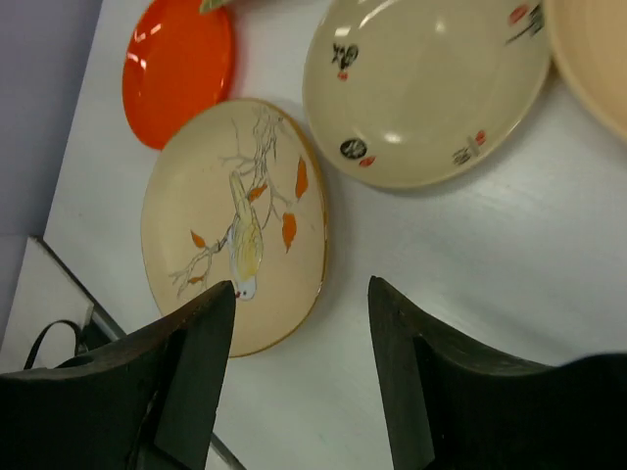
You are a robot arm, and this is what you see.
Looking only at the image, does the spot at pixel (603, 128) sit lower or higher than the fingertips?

higher

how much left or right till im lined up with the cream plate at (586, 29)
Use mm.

right: 138

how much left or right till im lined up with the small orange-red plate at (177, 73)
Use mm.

left: 121

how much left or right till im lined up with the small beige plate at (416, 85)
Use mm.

right: 69

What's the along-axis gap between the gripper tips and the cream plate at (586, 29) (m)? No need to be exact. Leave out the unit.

0.12

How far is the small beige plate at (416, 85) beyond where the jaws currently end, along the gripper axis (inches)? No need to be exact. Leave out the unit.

6

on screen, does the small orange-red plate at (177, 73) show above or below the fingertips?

above

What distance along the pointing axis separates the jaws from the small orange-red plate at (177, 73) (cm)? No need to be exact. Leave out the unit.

26

